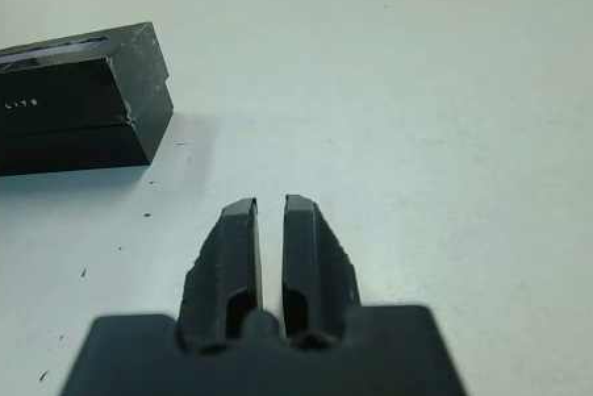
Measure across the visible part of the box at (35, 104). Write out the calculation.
Real size ~ 6.7 cm
Opposite edges: (25, 46), (48, 170)
Size in pixels = sqrt((48 - 25)**2 + (170 - 46)**2) = 126 px
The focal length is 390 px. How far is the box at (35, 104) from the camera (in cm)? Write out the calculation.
Depth = focal length * real size / size in pixels = 390 * 6.7 / 126 = 20.7 cm
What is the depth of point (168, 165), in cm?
20.6
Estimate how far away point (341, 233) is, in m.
0.155
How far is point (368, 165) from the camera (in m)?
0.181
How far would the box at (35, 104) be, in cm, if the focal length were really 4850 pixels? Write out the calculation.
Depth = focal length * real size / size in pixels = 4850 * 6.7 / 126 = 257.9 cm
